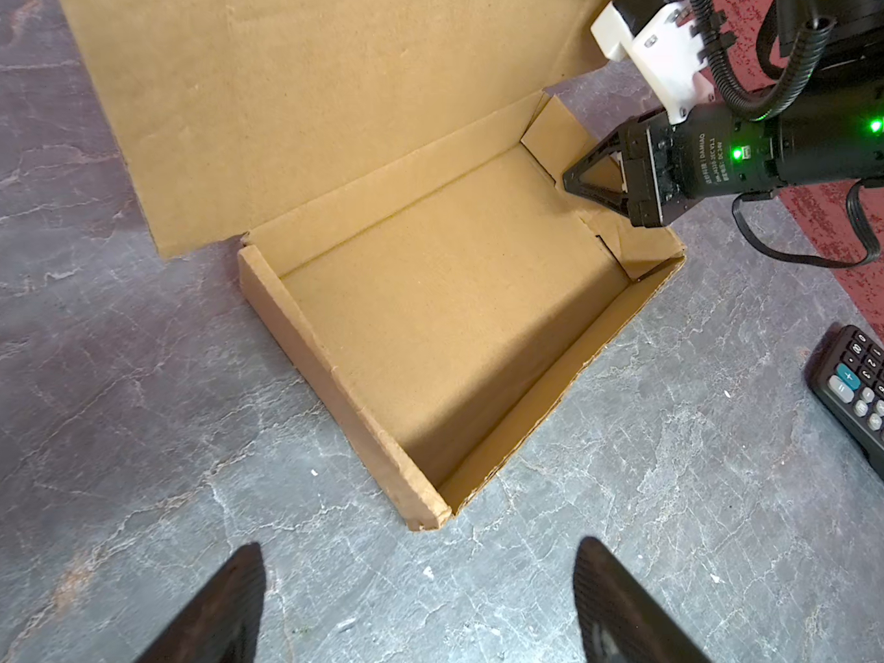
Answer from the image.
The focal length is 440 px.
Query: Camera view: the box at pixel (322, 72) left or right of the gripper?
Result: Left
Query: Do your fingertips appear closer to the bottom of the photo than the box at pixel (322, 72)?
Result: Yes
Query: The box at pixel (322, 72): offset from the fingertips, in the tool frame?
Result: Left: 3.8 cm, then up: 9.0 cm, then forward: 13.1 cm
